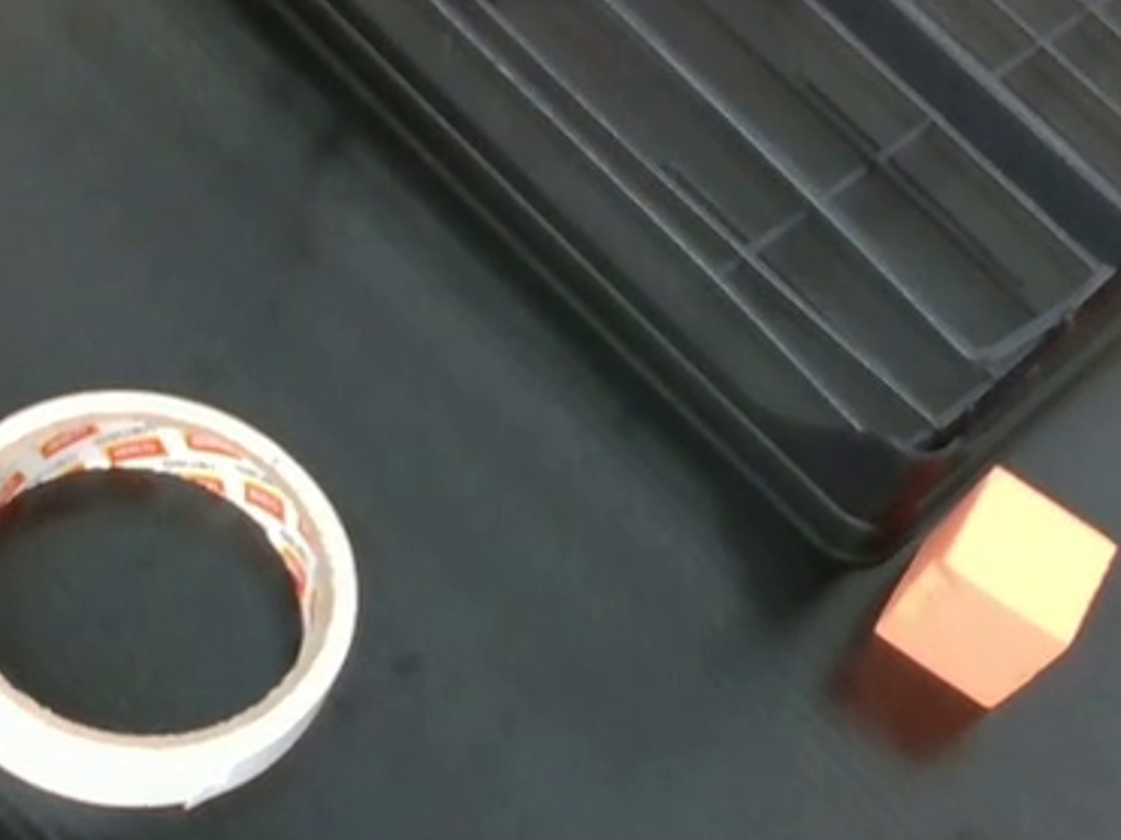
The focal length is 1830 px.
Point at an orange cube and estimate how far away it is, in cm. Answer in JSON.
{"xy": [992, 599], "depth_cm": 43.8}
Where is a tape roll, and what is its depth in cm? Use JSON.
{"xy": [101, 427], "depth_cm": 41.4}
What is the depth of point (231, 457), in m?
0.420
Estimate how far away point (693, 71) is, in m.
0.529
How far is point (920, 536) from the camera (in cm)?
48.6
